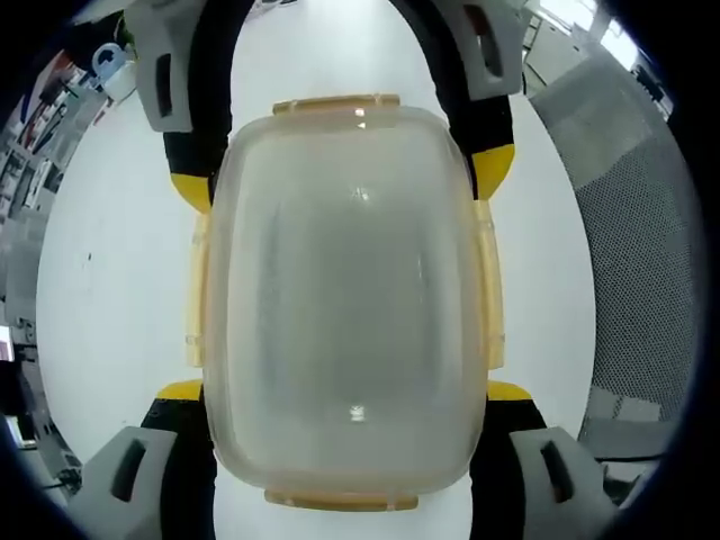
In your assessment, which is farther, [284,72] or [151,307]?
[284,72]

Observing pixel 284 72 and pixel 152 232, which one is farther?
pixel 284 72

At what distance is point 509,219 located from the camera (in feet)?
0.504

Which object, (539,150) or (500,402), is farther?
(539,150)

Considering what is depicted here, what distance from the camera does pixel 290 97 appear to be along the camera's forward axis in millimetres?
187

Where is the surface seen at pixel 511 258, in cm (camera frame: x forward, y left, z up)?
(14.8, -11.6, 1.0)

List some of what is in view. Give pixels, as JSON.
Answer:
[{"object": "table", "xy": [113, 280]}, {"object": "container", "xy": [342, 291]}]

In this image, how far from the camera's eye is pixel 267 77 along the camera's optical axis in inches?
7.85

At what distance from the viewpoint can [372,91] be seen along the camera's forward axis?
183 millimetres

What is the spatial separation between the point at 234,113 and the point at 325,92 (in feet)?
0.326

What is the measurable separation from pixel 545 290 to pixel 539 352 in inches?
1.90

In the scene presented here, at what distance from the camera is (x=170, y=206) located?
0.560ft

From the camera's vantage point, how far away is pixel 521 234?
0.496 ft

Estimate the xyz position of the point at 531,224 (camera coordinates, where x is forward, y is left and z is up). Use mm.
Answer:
(152, -145, 39)

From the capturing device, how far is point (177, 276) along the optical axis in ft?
0.515

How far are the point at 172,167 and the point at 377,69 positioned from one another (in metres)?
0.240

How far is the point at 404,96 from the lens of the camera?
18.1 centimetres
